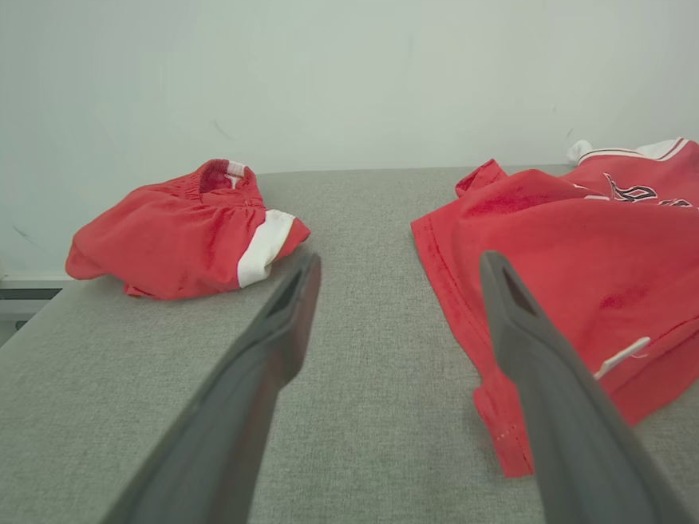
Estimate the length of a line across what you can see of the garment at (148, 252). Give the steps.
Real size: about 15.1 cm
Endpoints: (81, 278), (265, 209)
Size in pixels = sqrt((265 - 81)^2 + (278 - 209)^2) = 197 px
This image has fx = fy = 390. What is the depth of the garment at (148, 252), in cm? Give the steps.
Depth = focal length * real size / size in pixels = 390 * 15.1 / 197 = 29.9 cm
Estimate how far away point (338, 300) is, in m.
0.27
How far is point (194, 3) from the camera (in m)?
0.55
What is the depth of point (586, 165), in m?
0.40
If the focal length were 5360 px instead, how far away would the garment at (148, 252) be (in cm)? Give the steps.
Depth = focal length * real size / size in pixels = 5360 * 15.1 / 197 = 410.8 cm
